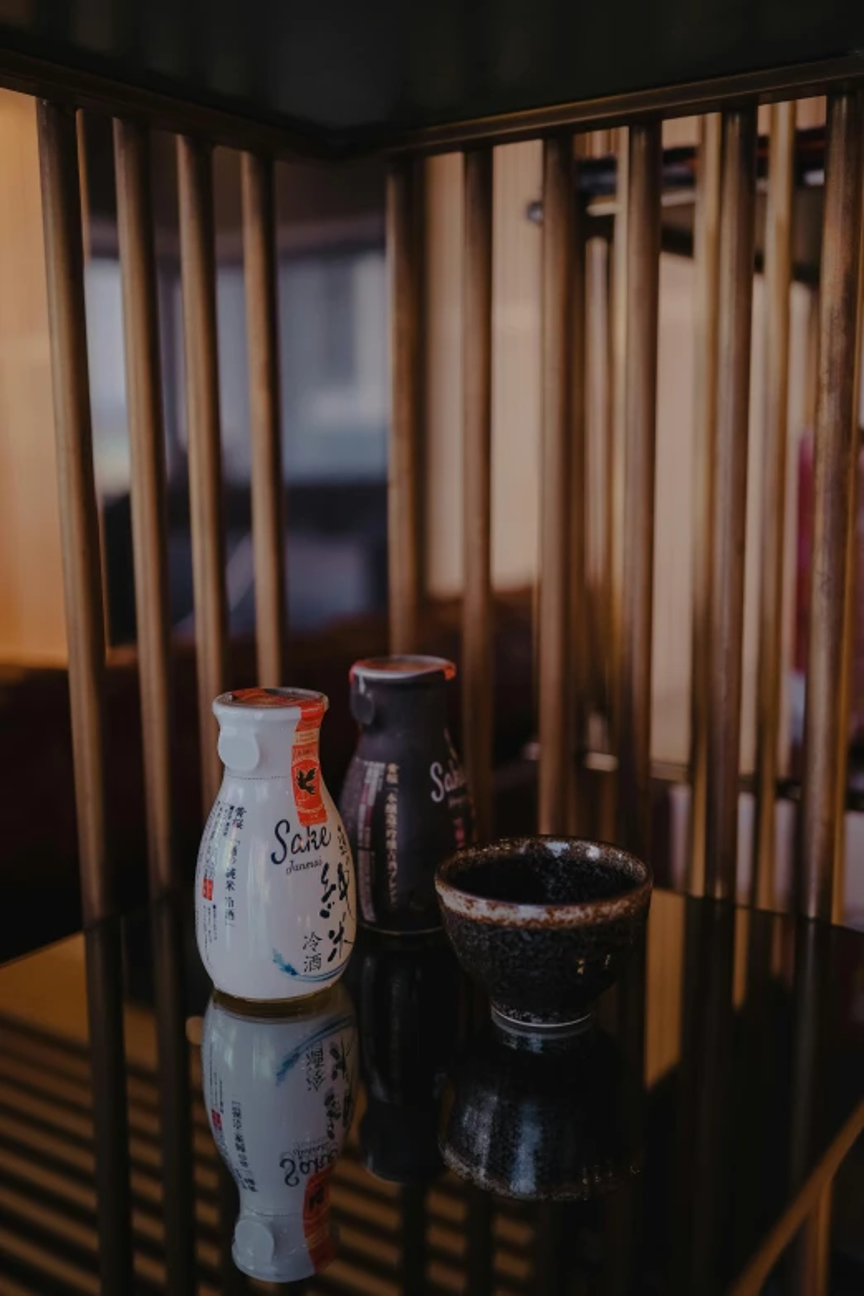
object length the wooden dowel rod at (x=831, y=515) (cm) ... 39
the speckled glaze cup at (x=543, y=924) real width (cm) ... 8
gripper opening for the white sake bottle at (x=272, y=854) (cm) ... 7
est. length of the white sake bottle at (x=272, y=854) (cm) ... 14
